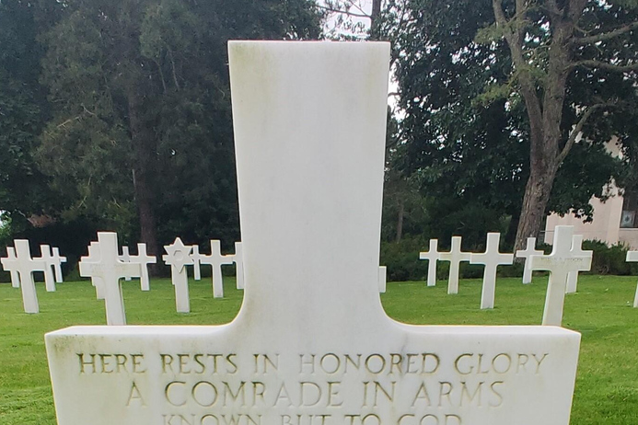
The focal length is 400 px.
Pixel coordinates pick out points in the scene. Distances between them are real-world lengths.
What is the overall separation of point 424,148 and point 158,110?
8334 mm

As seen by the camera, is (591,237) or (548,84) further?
(591,237)

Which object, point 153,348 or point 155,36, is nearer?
point 153,348

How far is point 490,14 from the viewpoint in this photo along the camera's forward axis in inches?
451

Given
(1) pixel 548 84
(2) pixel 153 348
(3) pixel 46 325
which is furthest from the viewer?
(1) pixel 548 84

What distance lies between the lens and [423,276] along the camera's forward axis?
11111mm

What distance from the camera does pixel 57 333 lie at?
5.60 feet

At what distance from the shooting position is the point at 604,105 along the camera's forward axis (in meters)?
10.2

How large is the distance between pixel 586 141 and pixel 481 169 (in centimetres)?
331

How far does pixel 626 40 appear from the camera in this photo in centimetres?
1020

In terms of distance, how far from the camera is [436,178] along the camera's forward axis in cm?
1220

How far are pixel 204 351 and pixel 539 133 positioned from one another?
34.5 ft

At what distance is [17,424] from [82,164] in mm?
8961

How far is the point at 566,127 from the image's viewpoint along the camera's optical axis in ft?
39.0

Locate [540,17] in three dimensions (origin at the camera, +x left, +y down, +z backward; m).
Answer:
(-6.24, -5.49, -11.04)

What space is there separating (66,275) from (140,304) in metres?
8.57

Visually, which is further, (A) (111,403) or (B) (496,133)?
(B) (496,133)

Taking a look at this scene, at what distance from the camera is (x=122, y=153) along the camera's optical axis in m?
10.8

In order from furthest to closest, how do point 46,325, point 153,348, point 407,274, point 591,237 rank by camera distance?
point 591,237, point 407,274, point 46,325, point 153,348

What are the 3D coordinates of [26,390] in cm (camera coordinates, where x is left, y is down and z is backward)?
(217, 132, -297)

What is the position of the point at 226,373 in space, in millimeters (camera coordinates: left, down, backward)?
(398, 702, -1724)

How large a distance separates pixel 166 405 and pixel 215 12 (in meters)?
12.1

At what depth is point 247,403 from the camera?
68.5 inches
